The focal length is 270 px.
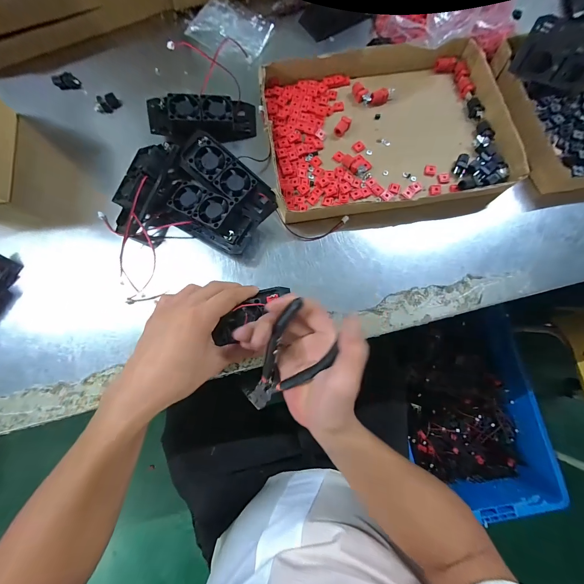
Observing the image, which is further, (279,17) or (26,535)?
(279,17)

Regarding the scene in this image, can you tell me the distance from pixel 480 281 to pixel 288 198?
0.861ft

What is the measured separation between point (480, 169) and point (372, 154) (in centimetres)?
13.9

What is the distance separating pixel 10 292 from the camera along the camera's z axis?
0.328 meters

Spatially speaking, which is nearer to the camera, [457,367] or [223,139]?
[223,139]

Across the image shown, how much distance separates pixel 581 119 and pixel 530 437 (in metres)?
0.826

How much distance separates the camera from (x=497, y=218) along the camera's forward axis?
351 mm

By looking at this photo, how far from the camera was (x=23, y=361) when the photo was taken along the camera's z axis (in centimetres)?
30.7

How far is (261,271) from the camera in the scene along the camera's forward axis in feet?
1.086

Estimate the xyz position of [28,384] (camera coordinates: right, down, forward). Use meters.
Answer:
(-0.298, 0.104, 0.301)

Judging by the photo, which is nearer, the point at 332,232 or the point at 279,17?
the point at 332,232

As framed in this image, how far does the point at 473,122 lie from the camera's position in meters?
0.373

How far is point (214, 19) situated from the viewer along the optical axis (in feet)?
1.296

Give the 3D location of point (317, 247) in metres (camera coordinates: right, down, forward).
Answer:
(0.032, -0.057, 0.339)

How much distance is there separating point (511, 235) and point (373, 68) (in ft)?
1.011

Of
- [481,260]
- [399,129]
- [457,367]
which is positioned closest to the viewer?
[481,260]

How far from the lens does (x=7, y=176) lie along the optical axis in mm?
359

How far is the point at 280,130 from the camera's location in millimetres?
364

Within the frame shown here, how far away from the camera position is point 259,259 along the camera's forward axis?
1.094ft

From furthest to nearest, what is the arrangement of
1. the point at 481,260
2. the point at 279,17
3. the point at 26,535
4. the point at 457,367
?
1. the point at 457,367
2. the point at 279,17
3. the point at 481,260
4. the point at 26,535

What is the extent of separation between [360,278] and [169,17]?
1.672 feet

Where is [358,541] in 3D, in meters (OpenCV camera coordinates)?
(0.075, 0.279, 0.298)

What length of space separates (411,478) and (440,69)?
0.551 meters
